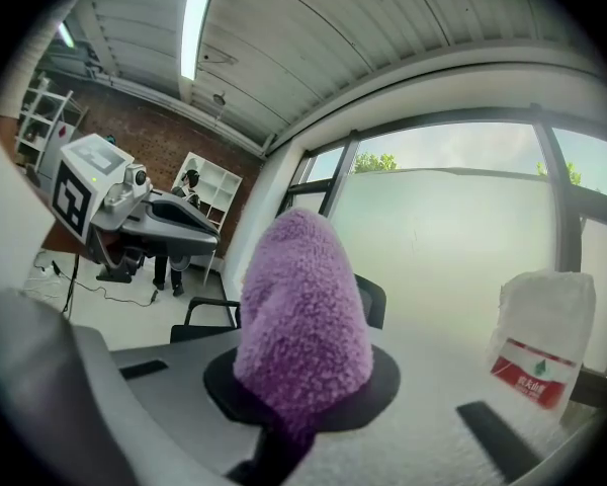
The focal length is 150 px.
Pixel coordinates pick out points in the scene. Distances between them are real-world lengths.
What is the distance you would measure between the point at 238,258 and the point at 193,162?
178.3cm

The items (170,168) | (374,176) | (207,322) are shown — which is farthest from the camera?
(170,168)

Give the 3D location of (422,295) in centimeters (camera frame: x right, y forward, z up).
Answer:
(67.2, 71.1, -29.6)

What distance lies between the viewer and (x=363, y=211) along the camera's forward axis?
3.916 feet

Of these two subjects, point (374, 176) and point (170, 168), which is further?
point (170, 168)

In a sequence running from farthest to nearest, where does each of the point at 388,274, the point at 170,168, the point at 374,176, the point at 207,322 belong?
1. the point at 170,168
2. the point at 207,322
3. the point at 374,176
4. the point at 388,274

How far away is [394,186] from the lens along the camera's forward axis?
1.03 metres

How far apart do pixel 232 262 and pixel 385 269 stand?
2.26m

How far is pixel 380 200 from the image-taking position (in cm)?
109.6

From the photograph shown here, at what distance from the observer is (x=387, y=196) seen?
105.3 centimetres

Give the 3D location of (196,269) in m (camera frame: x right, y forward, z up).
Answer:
(-2.048, 2.569, -0.516)

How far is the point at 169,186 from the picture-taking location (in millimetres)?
2112

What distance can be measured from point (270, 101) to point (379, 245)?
2.42 meters

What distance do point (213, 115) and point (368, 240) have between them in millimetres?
3525

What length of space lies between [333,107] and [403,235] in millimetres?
1550

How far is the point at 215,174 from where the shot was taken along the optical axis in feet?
7.65

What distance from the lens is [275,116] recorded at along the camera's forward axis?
6.686 ft

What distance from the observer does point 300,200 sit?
78.98 inches

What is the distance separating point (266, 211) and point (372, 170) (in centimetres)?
147.6

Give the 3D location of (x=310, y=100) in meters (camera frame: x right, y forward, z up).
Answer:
(0.081, 1.539, 1.828)

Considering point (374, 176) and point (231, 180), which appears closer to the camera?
point (374, 176)

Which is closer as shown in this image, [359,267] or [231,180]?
[359,267]

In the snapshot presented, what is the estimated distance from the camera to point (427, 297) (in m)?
0.69
